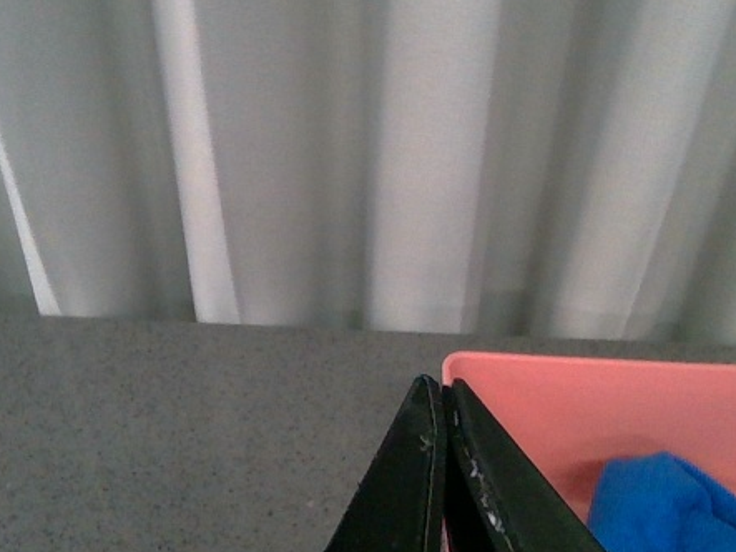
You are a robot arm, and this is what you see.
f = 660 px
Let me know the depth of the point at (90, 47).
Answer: About 0.480 meters
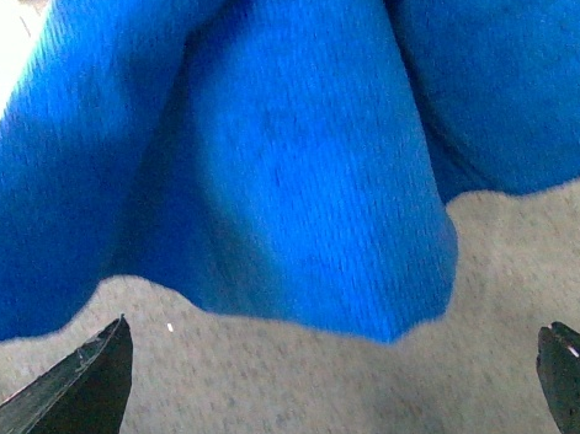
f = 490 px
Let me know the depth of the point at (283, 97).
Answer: About 0.099 meters
